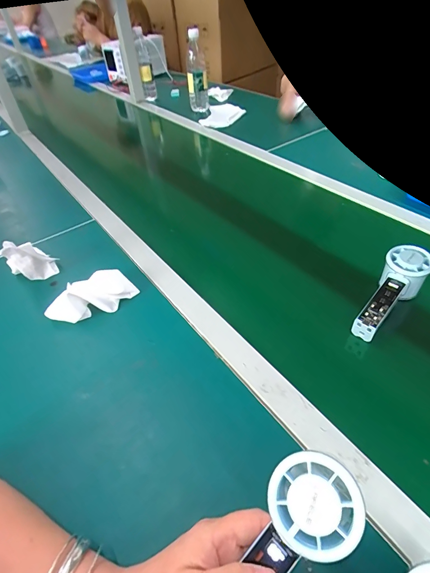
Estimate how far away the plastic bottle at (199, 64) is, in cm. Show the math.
Edge pixels: (192, 27), (200, 113)
Physical size ≈ 29.4 cm
Apparent size = √((200 - 192)² + (113 - 27)²) = 86 px
Focal length ≈ 320 px
Depth = focal length × physical size / apparent size = 320 × 29.4 / 86 = 109.4 cm
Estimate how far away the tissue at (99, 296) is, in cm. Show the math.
Edge pixels: (47, 317), (130, 281)
Physical size ≈ 13.6 cm
Apparent size = √((130 - 47)² + (317 - 281)²) = 90 px
Depth = focal length × physical size / apparent size = 320 × 13.6 / 90 = 48.4 cm
